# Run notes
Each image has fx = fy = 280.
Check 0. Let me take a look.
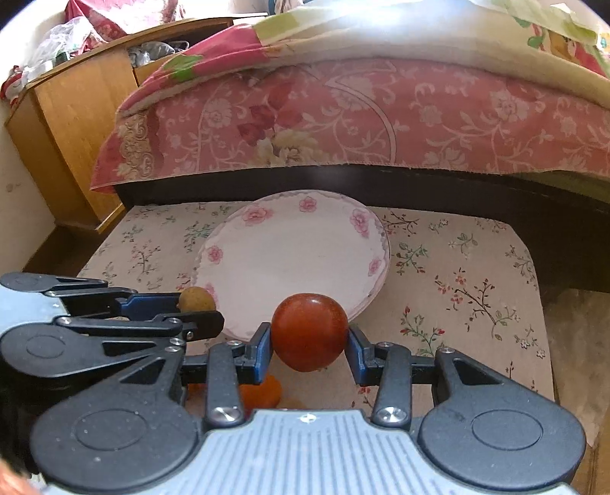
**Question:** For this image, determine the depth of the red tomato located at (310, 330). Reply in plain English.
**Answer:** Depth: 0.123 metres.

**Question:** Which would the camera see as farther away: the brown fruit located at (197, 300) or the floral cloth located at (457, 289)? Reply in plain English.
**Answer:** The floral cloth is farther.

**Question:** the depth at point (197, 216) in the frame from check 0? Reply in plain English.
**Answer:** Maybe 0.374 metres.

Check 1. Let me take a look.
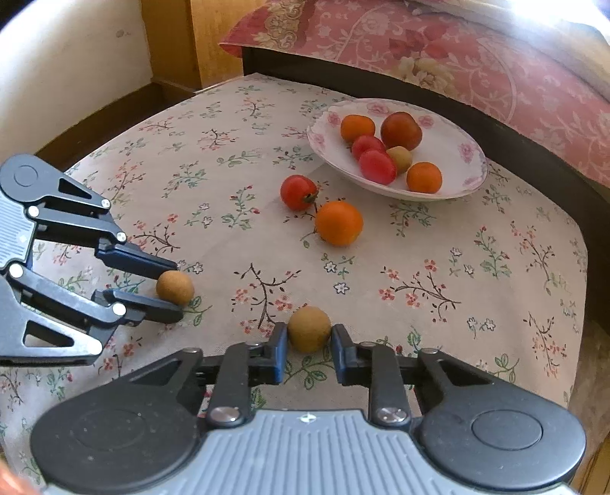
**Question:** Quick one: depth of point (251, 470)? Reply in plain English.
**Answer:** Around 0.038 metres.

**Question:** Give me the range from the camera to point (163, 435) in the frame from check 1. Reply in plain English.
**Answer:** 0.043 metres from the camera.

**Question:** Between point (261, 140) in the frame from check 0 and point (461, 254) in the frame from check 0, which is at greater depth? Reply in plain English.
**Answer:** I'd go with point (261, 140) in the frame from check 0.

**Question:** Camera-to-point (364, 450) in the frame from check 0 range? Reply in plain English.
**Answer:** It's 0.047 metres away.

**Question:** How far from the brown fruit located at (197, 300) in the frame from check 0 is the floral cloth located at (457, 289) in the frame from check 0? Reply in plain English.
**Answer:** That's roughly 0.213 metres.

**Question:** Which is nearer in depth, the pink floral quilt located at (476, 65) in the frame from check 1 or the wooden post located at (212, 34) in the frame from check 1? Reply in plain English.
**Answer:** The pink floral quilt, by the look of it.

